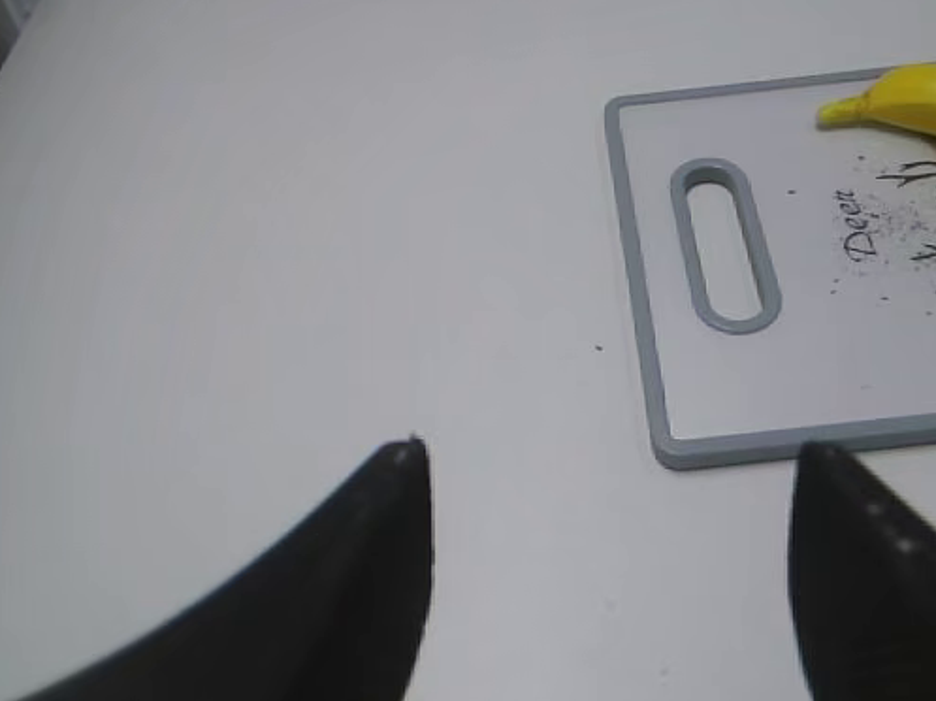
How far apart are the fingertips and the cutting board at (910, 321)?
Options: 325 mm | 679 mm | 155 mm
Answer:
325 mm
Distance from the end of the fingers to the grey handle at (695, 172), please.
Options: 223 mm | 374 mm
Answer:
374 mm
